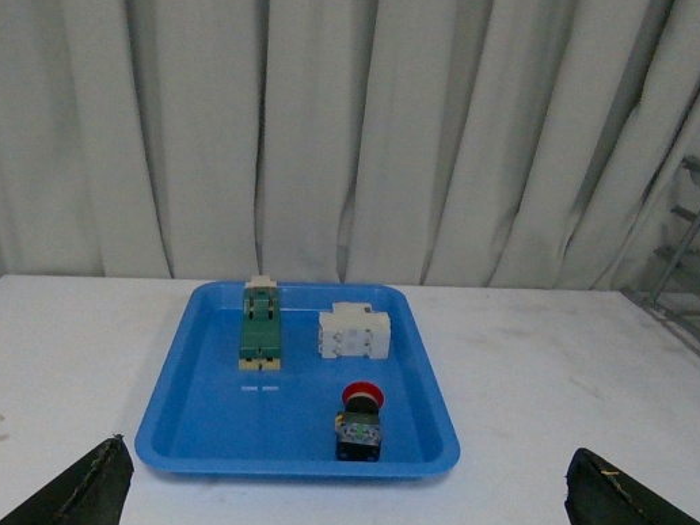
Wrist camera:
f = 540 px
[INFO] sideways alignment to the button at <358, 421>: 2 inches right
[INFO] the button at <358, 421> depth estimate: 18 inches
